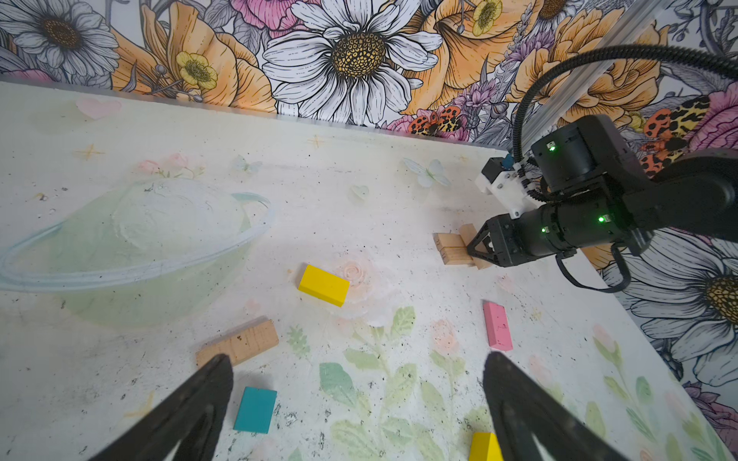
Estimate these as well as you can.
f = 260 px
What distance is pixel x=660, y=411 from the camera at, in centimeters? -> Around 41.0 centimeters.
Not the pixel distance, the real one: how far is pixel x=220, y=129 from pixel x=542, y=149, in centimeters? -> It comes to 47.9 centimeters.
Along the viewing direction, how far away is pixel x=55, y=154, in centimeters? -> The camera is 33.3 centimeters from pixel x=55, y=154.
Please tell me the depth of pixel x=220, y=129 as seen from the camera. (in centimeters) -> About 44.9 centimeters from the camera.
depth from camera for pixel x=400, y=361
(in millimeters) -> It's roughly 324 millimeters from the lens.
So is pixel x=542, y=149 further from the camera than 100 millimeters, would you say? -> yep
